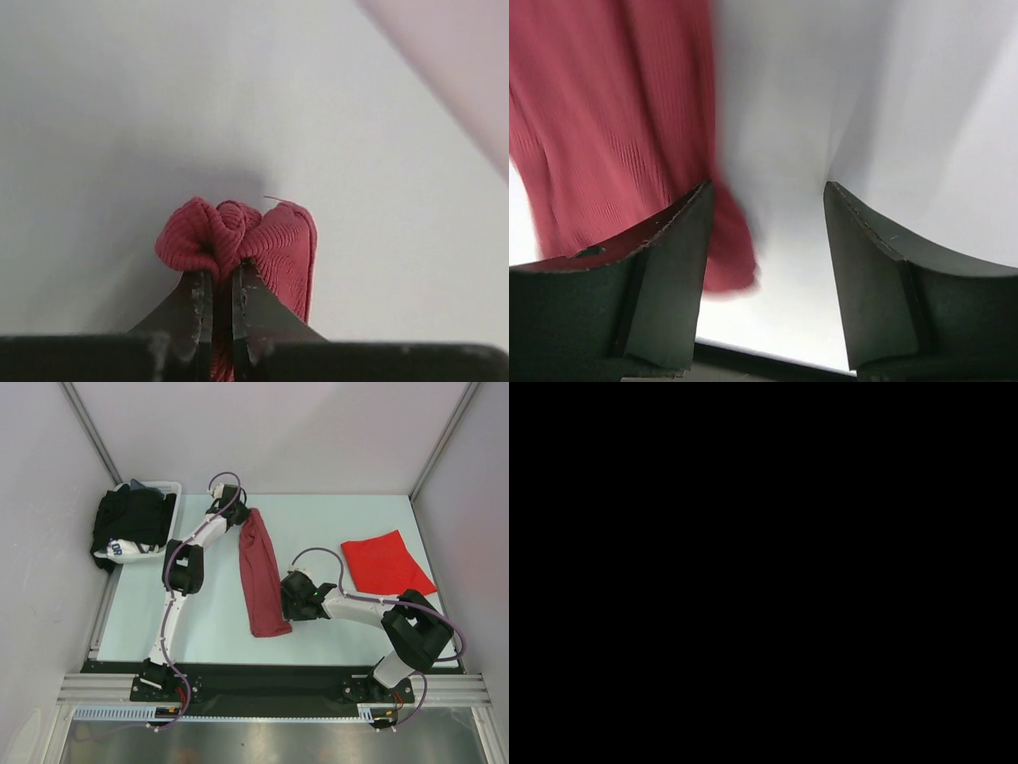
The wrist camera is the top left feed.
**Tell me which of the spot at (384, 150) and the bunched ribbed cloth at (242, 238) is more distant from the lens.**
The spot at (384, 150)

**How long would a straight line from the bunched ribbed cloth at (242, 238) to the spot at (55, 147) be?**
6.3 centimetres

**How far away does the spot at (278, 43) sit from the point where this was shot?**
17.7 centimetres

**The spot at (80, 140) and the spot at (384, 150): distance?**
16.5 centimetres

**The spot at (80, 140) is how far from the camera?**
13.0 centimetres

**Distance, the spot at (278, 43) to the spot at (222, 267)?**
10.2 centimetres

